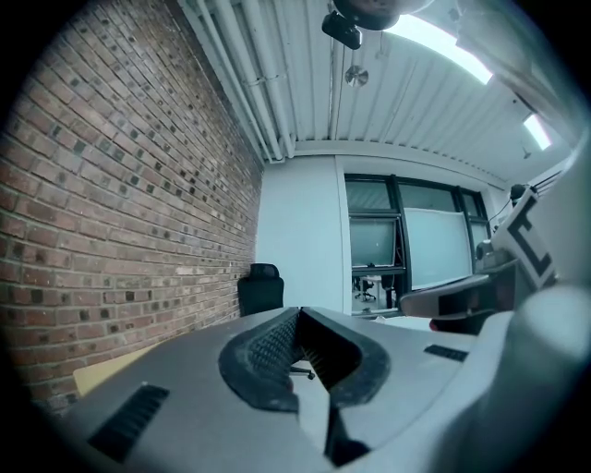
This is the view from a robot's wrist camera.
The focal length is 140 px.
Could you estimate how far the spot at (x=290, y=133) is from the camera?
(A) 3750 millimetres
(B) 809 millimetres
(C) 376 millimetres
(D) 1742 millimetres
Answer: D
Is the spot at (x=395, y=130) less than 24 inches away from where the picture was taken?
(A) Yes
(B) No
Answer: B
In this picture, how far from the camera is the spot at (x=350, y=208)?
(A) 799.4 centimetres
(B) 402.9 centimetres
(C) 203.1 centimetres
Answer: C
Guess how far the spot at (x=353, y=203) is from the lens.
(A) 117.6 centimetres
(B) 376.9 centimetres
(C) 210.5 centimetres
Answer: C
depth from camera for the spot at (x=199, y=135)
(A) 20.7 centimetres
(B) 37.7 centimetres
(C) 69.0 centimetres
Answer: C
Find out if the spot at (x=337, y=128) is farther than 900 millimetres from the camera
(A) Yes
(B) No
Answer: A
